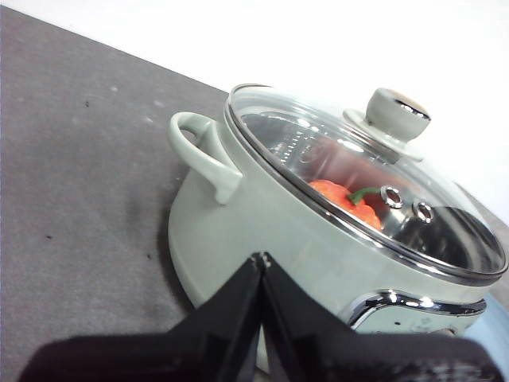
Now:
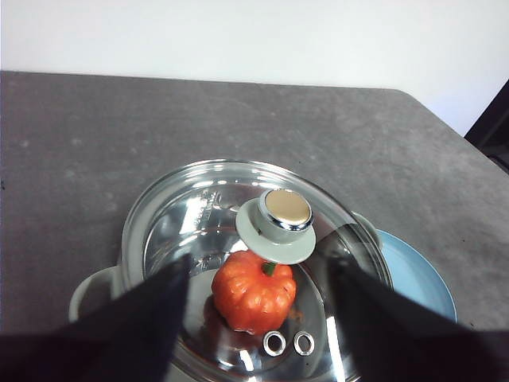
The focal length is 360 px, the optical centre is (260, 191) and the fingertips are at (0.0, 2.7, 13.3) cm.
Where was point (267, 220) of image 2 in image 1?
[388, 101]
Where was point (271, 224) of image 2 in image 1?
[392, 105]
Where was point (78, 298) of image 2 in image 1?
[178, 123]
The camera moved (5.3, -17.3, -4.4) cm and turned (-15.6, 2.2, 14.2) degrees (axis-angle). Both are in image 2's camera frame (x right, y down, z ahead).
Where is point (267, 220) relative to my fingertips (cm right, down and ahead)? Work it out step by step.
In image 1: (388, 101)
Lens distortion: small
With the camera's turn undone = (388, 101) rotated by (15.6, -2.2, -14.2) degrees = (346, -43)
Shift in y = -43 − 220 = -263 px
Pixels from centre = -43 − 191 = -234 px
Depth = (focal length × move down − pixels from centre × move ahead) / shift = (360 × (-17.3) − (-234) × (-4.4)) / (-263) = (-6228 − 1029.6) / (-263) = -7257.6 / (-263) = 27.6 cm
Right of the camera = (x − centre x) × depth / focal length = (267 − 260) × 27.6 / 360 = 0.5 cm
Down from the camera = (y − centre y) × depth / focal length = (220 − 191) × 27.6 / 360 = 2.2 cm
From the fingertips = (right, down, depth) − fingertips = (0.5, 2.2, 27.6) − (0.0, 2.7, 13.3) = (0.5, -0.5, 14.3) cm
Between the fingers? no
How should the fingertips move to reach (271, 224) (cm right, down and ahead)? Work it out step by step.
In image 1: (392, 105)
Lens distortion: small
With the camera's turn undone = (392, 105) rotated by (15.6, -2.2, -14.2) degrees = (351, -39)
Shift in y = -39 − 224 = -263 px
Pixels from centre = -39 − 191 = -230 px
Depth = (focal length × move down − pixels from centre × move ahead) / shift = (360 × (-17.3) − (-230) × (-4.4)) / (-263) = (-6228 − 1012) / (-263) = -7240 / (-263) = 27.5 cm
Right of the camera = (x − centre x) × depth / focal length = (271 − 260) × 27.5 / 360 = 0.8 cm
Down from the camera = (y − centre y) × depth / focal length = (224 − 191) × 27.5 / 360 = 2.5 cm
From the fingertips = (right, down, depth) − fingertips = (0.8, 2.5, 27.5) − (0.0, 2.7, 13.3) = (0.8, -0.2, 14.2) cm
Between the fingers? no
